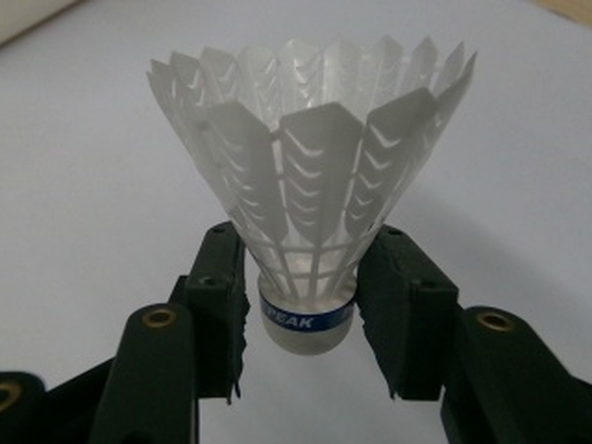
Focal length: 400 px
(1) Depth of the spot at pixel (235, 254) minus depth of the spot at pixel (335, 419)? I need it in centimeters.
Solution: -8.2 cm
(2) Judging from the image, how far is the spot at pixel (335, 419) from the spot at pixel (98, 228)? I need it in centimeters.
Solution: 15.2 cm
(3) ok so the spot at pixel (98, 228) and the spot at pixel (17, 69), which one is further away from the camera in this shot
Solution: the spot at pixel (17, 69)
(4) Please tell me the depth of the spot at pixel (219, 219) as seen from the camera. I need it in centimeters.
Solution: 21.1 cm
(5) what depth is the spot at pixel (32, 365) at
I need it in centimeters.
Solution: 17.8 cm
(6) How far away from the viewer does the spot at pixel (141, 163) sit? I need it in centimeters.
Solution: 22.7 cm
